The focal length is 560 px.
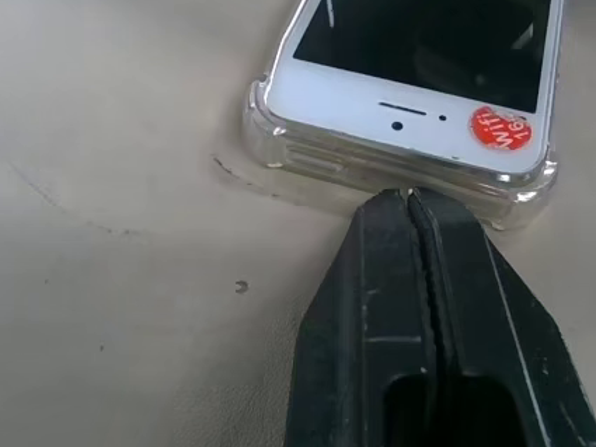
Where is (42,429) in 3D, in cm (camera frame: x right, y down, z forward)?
(-3.7, 3.0, 8.6)

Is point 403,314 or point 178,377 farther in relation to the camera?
point 178,377

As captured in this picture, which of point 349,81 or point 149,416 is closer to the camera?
point 149,416

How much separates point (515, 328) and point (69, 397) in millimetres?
67

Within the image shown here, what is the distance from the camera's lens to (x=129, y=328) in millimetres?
94

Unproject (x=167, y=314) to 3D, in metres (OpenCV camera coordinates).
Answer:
(-0.021, 0.015, 0.095)

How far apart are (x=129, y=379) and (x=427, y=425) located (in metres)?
0.049

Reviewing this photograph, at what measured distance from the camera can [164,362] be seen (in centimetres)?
9.1

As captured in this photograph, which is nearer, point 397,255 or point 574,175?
point 397,255

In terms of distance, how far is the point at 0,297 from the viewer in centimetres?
9.7

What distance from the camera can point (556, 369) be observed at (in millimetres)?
56

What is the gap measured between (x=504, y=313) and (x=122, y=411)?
0.059 meters

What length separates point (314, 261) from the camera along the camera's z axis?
3.94 inches

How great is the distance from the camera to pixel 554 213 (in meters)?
0.103

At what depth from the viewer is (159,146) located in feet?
0.369

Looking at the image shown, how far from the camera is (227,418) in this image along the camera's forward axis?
0.086 meters
